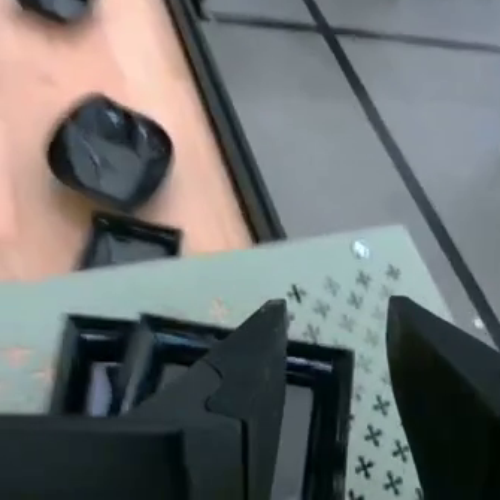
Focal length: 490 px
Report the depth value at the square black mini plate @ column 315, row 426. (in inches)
About 5.3 inches.
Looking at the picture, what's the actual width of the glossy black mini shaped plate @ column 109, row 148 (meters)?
Something like 0.081 meters.
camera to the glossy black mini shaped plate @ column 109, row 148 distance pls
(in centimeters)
Looks like 35.0 centimeters.
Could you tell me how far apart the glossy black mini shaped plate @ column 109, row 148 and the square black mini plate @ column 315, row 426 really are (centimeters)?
~28.1 centimeters
